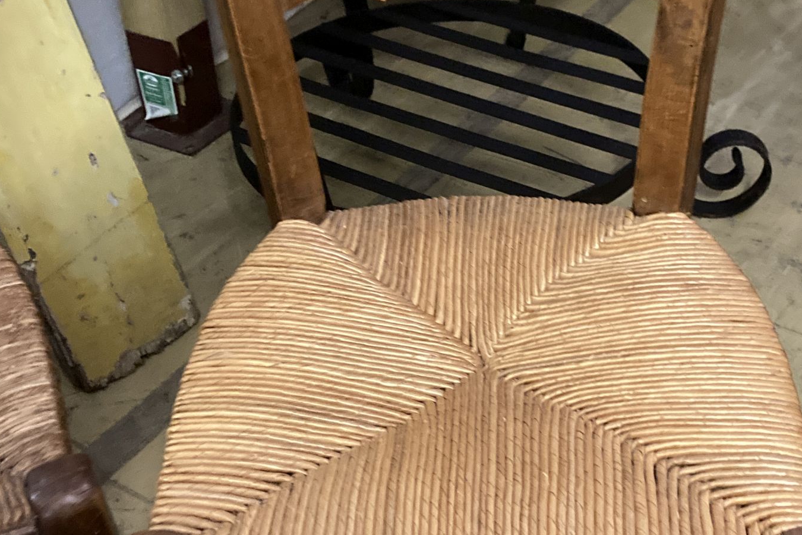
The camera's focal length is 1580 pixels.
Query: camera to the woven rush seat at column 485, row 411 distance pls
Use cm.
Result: 94.3
